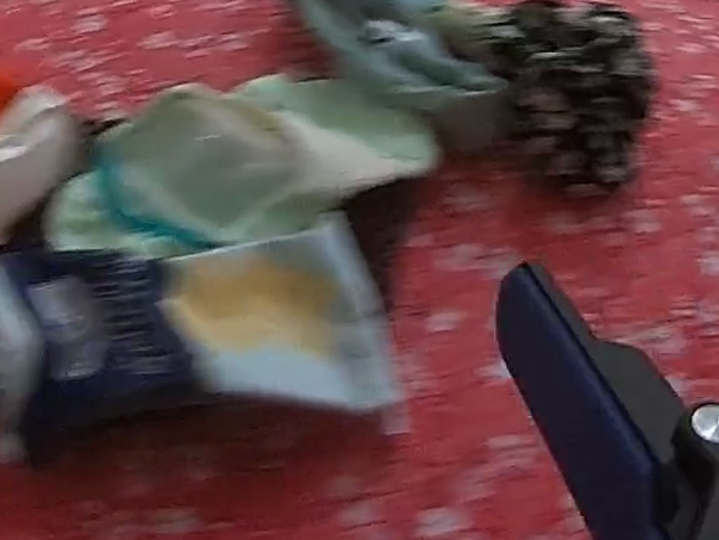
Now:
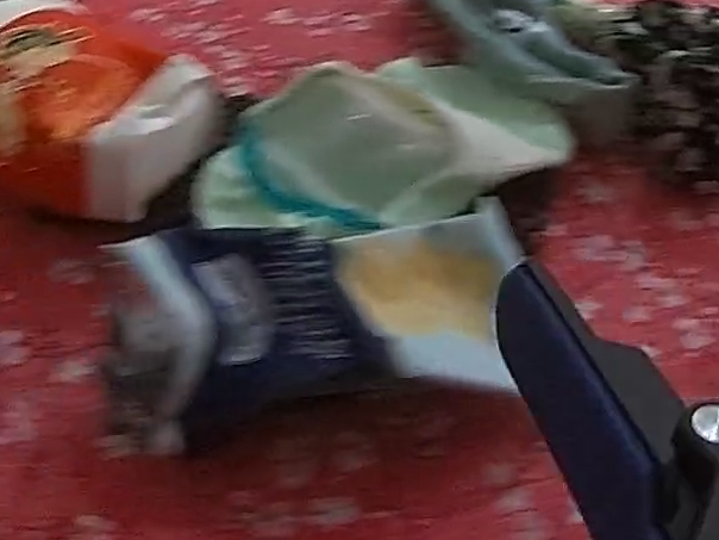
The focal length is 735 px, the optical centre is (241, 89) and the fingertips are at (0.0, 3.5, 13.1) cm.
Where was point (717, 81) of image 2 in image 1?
[586, 81]
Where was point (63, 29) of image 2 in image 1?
out of view
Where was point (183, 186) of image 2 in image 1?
[40, 211]
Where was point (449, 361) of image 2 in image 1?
[280, 377]
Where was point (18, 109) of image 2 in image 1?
out of view
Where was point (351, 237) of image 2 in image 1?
[187, 256]
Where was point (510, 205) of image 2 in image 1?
[358, 219]
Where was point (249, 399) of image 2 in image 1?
[81, 413]
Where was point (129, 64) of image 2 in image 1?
out of view
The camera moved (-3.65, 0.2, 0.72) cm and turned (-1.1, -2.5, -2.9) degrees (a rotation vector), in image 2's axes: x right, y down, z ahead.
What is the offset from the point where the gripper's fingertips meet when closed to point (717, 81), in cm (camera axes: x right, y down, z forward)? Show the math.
Same point in image 1: (586, 81)
Lens distortion: too large to triangulate
Estimated depth: about 21.0 cm
Right of the camera: about 16.0 cm
Down from the camera: about -0.3 cm
From the fingertips = (right, down, depth) - fingertips = (16.0, -0.3, 21.0) - (0.0, 3.5, 13.1) = (16.0, -3.8, 7.9) cm
If I closed now, would that point be between the fingertips? no
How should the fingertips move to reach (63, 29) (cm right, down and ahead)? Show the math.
Same point in image 1: out of view, so can't triangulate
Estimated depth: about 22.5 cm
Right of the camera: about -5.6 cm
Down from the camera: about -1.9 cm
From the fingertips = (right, down, depth) - fingertips = (-5.6, -1.9, 22.5) - (0.0, 3.5, 13.1) = (-5.6, -5.4, 9.4) cm
If I closed now, would that point be between the fingertips? no
